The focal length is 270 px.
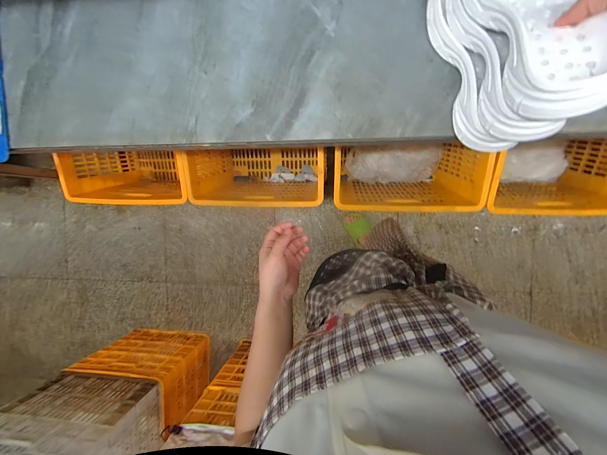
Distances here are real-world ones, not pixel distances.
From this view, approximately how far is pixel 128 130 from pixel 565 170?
4.913 feet

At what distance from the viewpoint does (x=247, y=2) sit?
1.393 feet

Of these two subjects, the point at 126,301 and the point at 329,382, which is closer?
the point at 329,382

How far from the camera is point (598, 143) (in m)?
0.970

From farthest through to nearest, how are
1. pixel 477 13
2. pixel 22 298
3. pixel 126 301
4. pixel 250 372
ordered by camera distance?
pixel 22 298 → pixel 126 301 → pixel 250 372 → pixel 477 13

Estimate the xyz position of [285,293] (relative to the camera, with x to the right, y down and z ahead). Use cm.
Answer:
(-2.8, 10.3, 42.3)

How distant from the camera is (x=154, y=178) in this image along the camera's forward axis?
4.569 ft

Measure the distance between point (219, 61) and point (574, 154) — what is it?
1353mm

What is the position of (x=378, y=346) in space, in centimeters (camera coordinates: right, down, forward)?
(6.2, 9.9, 22.6)

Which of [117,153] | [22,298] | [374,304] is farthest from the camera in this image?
[22,298]

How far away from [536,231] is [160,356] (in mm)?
1872

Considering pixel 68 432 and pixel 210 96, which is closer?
pixel 210 96

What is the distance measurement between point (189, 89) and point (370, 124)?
300mm

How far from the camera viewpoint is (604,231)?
123.7 centimetres

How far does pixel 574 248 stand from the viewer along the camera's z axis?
48.93 inches

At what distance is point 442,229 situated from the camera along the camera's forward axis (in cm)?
131.6

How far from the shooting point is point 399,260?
0.467 meters

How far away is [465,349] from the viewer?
0.192 metres

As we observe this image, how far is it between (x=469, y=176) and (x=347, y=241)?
0.601 meters

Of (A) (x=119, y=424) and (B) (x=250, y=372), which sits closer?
(B) (x=250, y=372)

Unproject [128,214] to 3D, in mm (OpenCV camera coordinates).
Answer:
(-979, -71, 1511)

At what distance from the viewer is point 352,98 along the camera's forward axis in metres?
0.418

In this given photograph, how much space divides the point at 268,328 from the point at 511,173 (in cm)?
123.3
